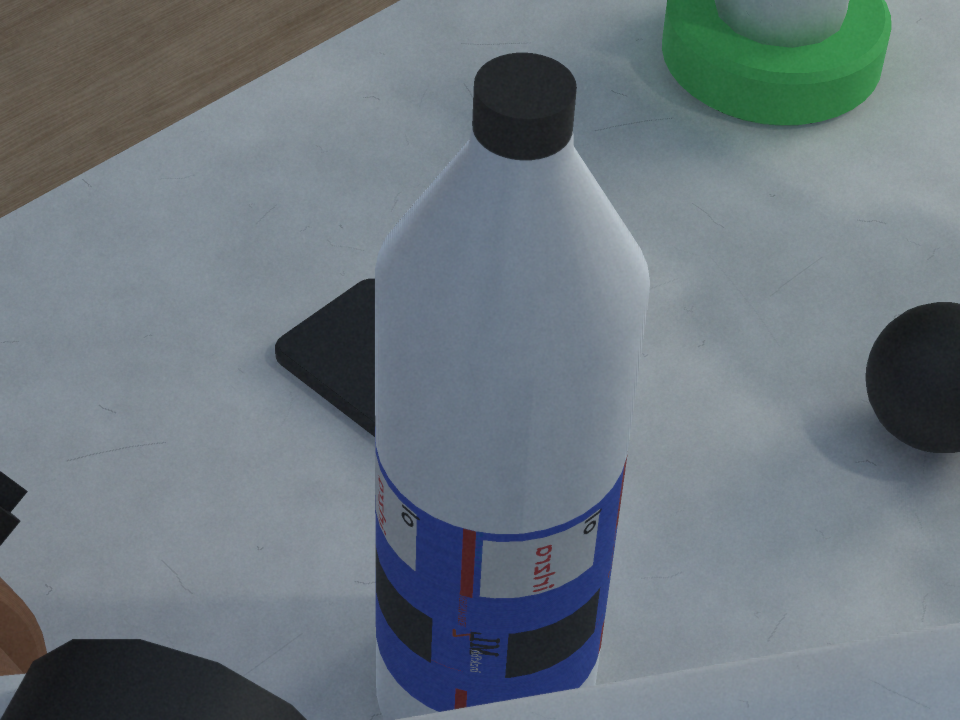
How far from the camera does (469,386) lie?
0.631m

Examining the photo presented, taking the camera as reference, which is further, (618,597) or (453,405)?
(618,597)

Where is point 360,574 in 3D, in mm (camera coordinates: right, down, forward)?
(-50, 90, 860)

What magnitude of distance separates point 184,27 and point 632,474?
5.239 ft

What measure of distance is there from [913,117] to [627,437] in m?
0.447

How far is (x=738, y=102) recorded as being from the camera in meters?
1.054

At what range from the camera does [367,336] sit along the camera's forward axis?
0.941 m

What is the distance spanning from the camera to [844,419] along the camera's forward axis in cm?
92.8

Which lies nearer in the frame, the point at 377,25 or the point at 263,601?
the point at 263,601

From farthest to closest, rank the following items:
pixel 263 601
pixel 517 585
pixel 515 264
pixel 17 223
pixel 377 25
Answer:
1. pixel 377 25
2. pixel 17 223
3. pixel 263 601
4. pixel 517 585
5. pixel 515 264

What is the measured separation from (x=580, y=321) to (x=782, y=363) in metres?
0.344

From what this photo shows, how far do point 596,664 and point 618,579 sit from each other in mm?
77

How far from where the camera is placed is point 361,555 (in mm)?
867

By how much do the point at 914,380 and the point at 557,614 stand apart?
0.762 feet

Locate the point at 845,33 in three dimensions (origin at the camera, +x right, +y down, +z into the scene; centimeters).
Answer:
(18.9, -16.9, 106.2)

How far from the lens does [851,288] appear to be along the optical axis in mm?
985

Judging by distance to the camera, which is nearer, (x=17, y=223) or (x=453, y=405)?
(x=453, y=405)

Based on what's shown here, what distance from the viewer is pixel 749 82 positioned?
104.3 centimetres

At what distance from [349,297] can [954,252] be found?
11.74 inches

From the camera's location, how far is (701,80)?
1060mm

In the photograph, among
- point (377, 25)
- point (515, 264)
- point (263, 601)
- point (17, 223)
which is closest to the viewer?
point (515, 264)

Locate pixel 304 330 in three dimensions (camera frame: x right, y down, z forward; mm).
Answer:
(-81, -14, 942)

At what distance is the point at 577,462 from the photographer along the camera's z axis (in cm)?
66.4
